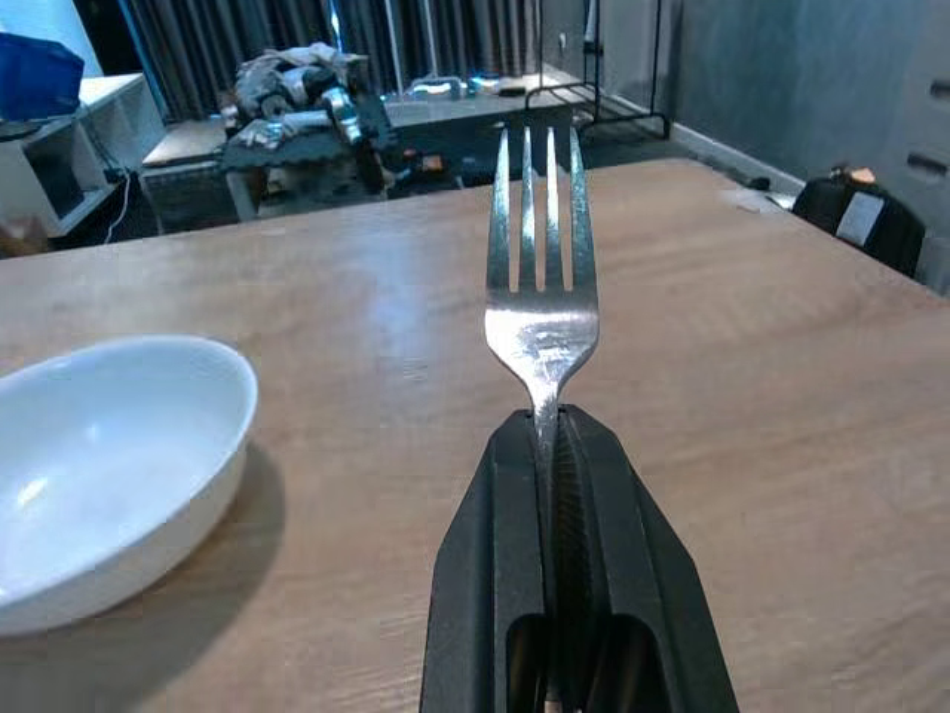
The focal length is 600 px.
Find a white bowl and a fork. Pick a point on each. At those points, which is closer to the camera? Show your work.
White bowl: pixel (123, 431), depth ≈ 27.7 cm
Fork: pixel (542, 330), depth ≈ 12.6 cm
Depths: 12.6 < 27.7
Answer: fork
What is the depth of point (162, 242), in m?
0.528
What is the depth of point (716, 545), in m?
0.216
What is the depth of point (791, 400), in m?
0.276
